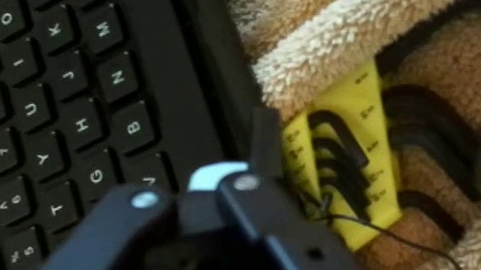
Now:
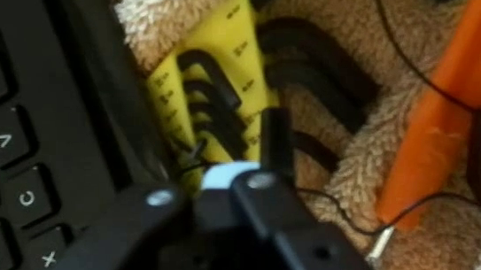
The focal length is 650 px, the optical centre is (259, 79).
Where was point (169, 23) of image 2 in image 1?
[305, 86]
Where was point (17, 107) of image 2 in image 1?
[161, 153]
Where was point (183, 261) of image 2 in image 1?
on the gripper
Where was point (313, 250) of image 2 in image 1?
on the gripper
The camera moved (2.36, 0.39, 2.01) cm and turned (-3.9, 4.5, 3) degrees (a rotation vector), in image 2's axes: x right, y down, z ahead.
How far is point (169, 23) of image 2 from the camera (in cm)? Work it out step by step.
Match in image 1: (305, 86)
Lens distortion: small
With the camera's turn undone = (305, 86) rotated by (3.9, -4.5, -3) degrees = (253, 41)
Parallax in x = 253 - 169 = 84 px
Pixels from centre = 253 - 259 = -6 px
Depth = (focal length · move right - pixels from centre · move ahead) / parallax = (650 · 2.36 - (-6) · 2.01) / 84 = (1534 - (-12.06)) / 84 = 1546.06 / 84 = 18.4 cm
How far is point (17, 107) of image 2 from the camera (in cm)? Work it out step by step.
Match in image 1: (161, 153)
Lens distortion: small
With the camera's turn undone = (161, 153) rotated by (3.9, -4.5, -3) degrees = (112, 116)
Parallax in x = 112 - 17 = 95 px
Pixels from centre = 112 - 259 = -147 px
Depth = (focal length · move right - pixels from centre · move ahead) / parallax = (650 · 2.36 - (-147) · 2.01) / 95 = (1534 - (-295.47)) / 95 = 1829.47 / 95 = 19.3 cm
